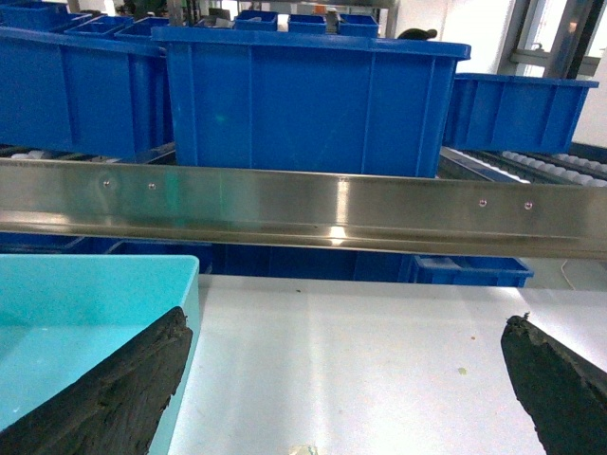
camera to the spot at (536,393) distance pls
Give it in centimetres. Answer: 8.8 centimetres
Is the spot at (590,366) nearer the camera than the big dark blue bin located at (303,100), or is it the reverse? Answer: the spot at (590,366)
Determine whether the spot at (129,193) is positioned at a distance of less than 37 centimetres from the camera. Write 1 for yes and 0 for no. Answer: 0
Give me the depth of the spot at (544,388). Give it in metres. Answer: 0.085 metres
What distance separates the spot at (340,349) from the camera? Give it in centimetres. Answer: 46.3 centimetres
